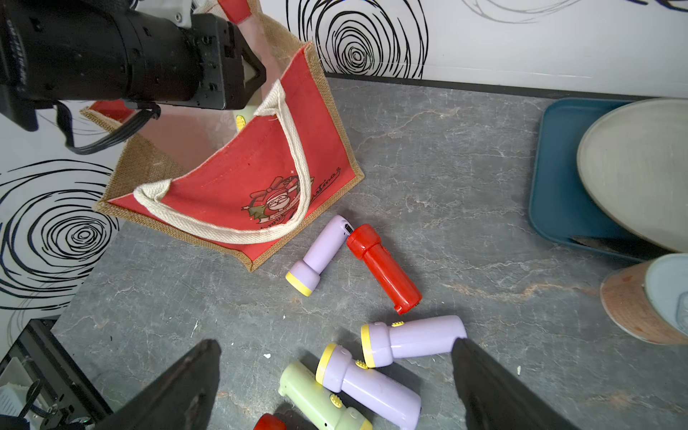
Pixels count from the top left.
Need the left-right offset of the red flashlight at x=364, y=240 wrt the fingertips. right by 1.4 inches
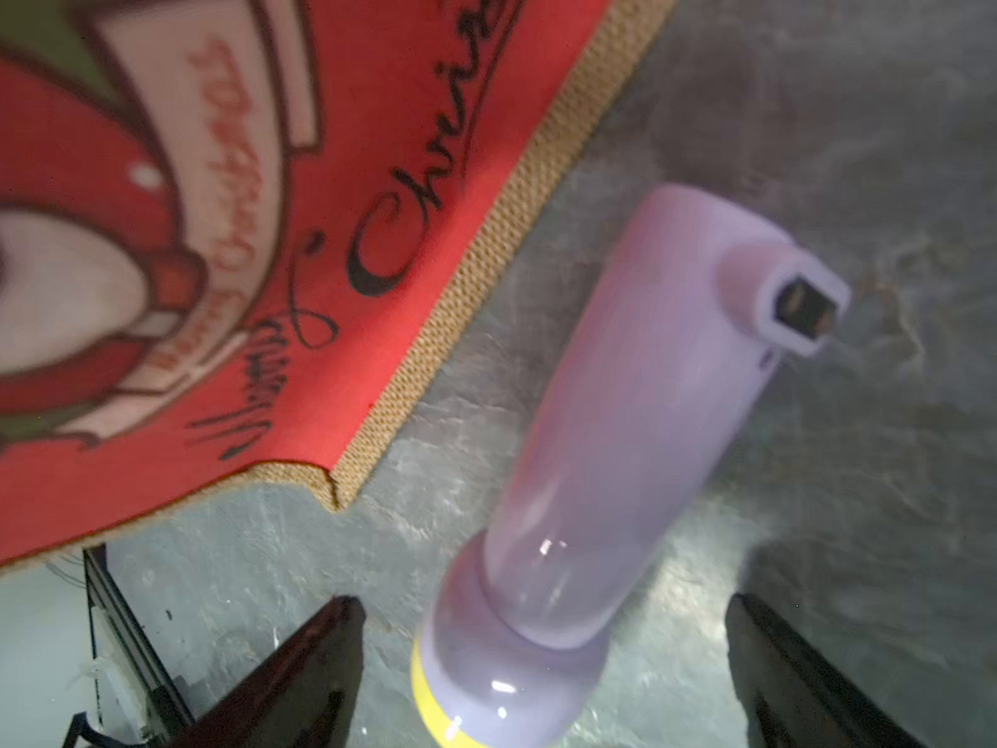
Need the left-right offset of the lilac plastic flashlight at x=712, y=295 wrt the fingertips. right by 1.0 inches
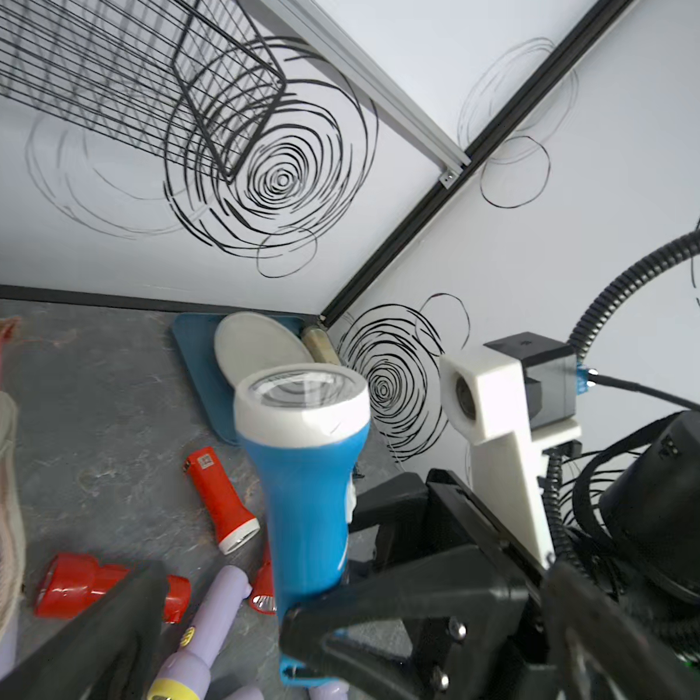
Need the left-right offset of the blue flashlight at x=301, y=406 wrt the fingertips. left by 0.6 inches
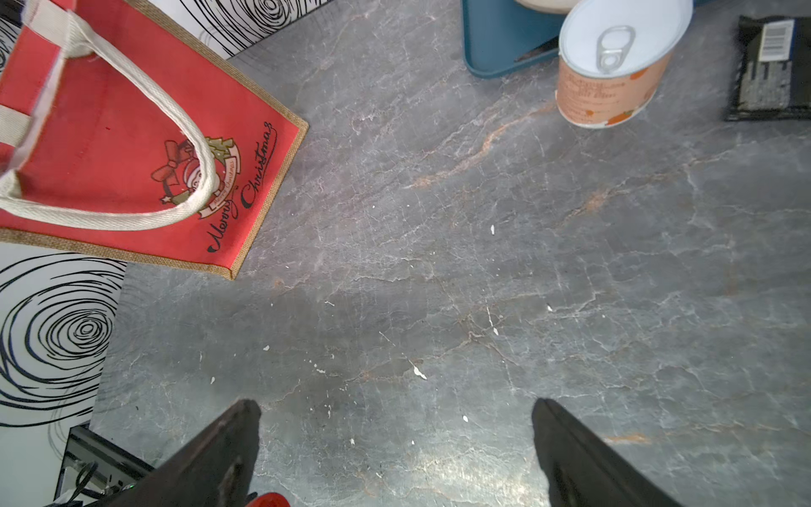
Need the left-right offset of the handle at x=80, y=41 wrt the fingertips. left by 9.9 inches
